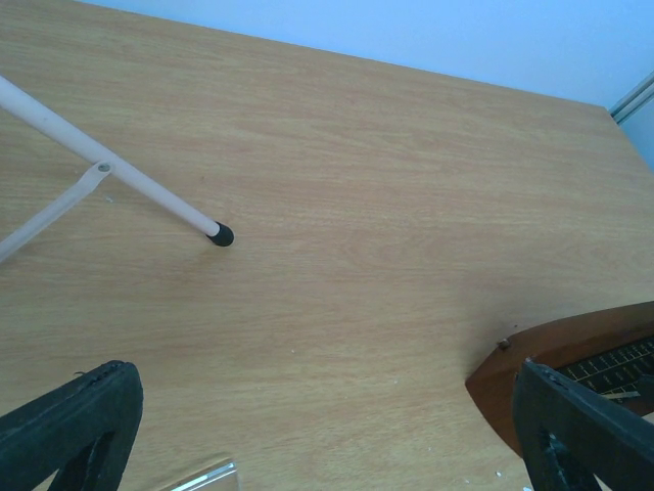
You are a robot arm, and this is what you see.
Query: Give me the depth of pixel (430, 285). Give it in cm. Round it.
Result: 44 cm.
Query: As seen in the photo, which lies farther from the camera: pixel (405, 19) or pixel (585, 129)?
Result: Pixel (585, 129).
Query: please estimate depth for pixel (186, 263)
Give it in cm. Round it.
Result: 37 cm.
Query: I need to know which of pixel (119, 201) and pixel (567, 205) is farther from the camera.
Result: Pixel (567, 205).
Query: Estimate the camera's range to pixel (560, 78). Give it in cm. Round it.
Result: 75 cm.
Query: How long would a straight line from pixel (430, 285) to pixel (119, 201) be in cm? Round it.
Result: 33 cm.
